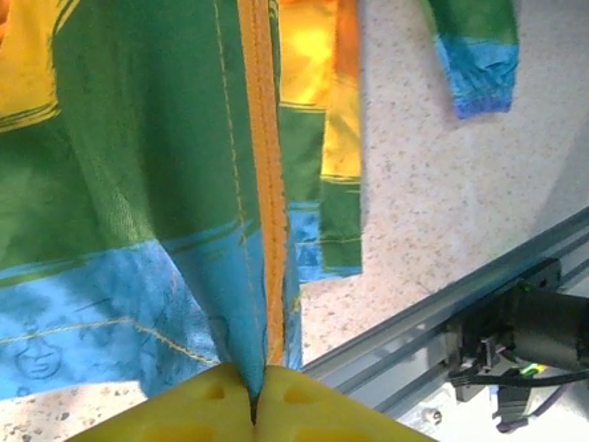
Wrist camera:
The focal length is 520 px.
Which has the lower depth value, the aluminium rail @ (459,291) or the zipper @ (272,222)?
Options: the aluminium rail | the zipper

the zipper

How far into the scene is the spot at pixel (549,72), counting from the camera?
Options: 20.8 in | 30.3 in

20.8 in

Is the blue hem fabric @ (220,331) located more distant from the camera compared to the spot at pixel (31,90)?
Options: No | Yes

No

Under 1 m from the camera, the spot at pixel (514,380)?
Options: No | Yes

Yes

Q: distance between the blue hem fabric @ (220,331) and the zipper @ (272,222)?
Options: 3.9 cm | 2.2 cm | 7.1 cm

2.2 cm

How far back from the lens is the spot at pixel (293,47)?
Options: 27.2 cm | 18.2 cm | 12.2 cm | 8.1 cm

27.2 cm

